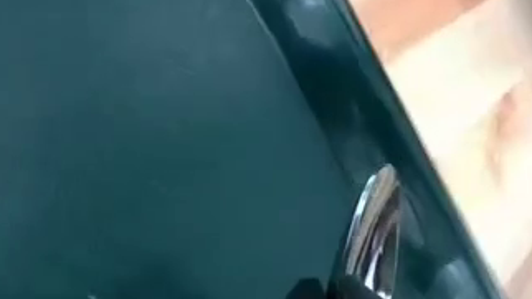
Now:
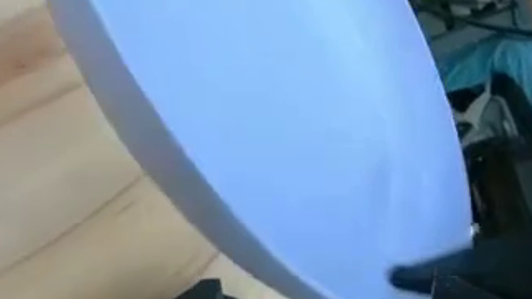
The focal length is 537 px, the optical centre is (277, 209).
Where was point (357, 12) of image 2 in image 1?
out of view
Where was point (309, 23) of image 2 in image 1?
out of view
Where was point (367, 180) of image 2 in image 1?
out of view
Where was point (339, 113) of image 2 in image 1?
out of view
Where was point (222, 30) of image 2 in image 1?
out of view
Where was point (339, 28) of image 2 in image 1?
out of view
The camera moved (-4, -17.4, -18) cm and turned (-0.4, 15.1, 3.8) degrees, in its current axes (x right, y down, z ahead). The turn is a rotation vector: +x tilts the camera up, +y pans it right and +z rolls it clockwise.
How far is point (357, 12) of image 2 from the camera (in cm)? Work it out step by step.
Match in image 1: out of view, so can't triangulate
Depth by eye ≈ 25.9 cm
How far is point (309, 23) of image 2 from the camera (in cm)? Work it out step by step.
Match in image 1: out of view, so can't triangulate
Depth by eye ≈ 23.8 cm
